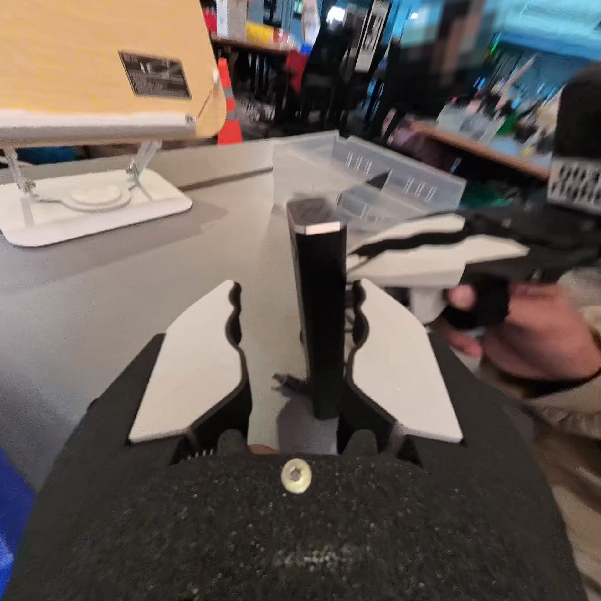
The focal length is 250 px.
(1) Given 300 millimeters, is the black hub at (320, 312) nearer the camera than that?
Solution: yes
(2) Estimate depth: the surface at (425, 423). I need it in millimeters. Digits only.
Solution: 62
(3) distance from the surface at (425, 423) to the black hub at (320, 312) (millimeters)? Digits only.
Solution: 84
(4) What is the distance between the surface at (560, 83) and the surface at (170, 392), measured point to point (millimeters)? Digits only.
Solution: 6498
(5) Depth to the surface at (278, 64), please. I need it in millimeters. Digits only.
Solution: 2572
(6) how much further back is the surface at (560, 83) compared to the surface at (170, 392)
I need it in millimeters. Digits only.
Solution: 3816
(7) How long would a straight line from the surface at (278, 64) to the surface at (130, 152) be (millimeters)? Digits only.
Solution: 1757
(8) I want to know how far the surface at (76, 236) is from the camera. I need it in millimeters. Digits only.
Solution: 318
